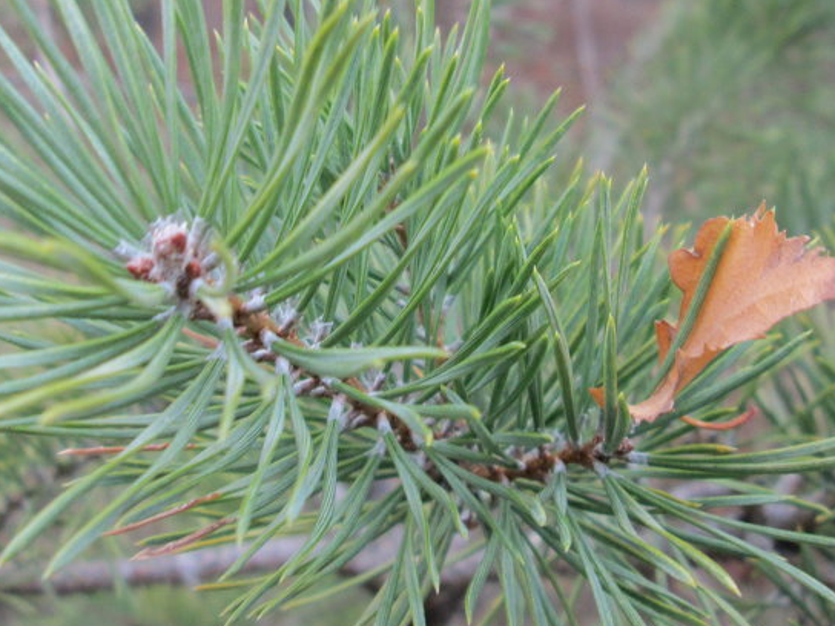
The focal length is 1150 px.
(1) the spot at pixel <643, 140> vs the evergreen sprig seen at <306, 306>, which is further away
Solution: spot at pixel <643, 140>
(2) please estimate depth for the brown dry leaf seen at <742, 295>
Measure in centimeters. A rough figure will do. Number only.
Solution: 17
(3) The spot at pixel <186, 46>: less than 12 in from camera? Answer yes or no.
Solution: yes
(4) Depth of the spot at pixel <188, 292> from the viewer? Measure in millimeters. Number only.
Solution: 159
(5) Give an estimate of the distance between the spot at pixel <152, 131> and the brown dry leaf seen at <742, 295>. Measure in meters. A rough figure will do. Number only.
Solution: 0.09
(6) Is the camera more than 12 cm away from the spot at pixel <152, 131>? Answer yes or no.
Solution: yes
